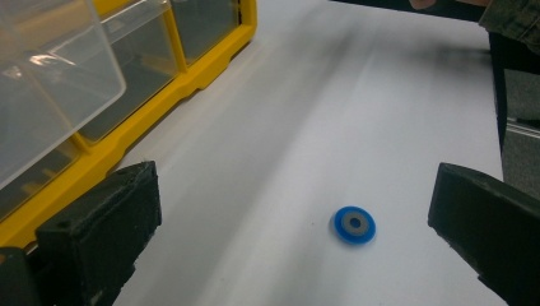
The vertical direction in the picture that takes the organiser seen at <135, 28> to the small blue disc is down.
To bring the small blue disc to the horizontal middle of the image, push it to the left.
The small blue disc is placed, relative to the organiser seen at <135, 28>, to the right in this shot.
